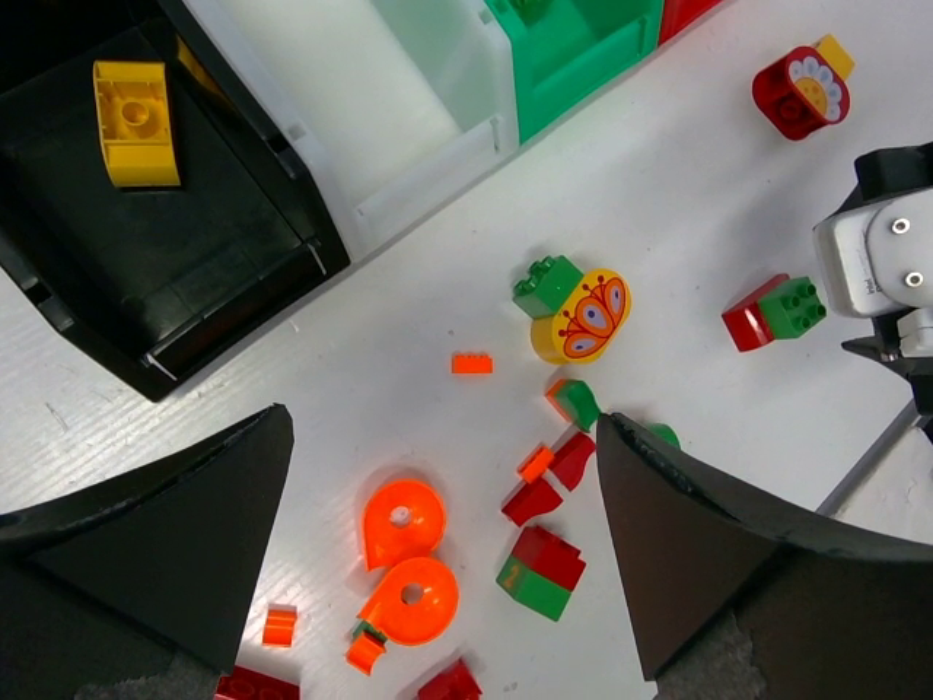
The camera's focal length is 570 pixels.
Project the centers of the yellow brick at (136, 121) and the red-green brick at (543, 572) onto the image's horizontal axis. Which end of the resulting interval, right or left, comes from the yellow brick at (136, 121)?
Left
A stop to keep the yellow brick at (136, 121) from being shoved away by the gripper should go on which side of the yellow brick at (136, 121), left or right, in the camera's view?
Left
Measuring the red-green brick at (543, 572)'s sideways offset from the gripper along the camera's right-to-left axis, is it negative or positive?
Negative
Which of the yellow brick at (136, 121) or the red-green brick at (543, 572) leaves more empty space between itself and the bottom of the image?
The yellow brick
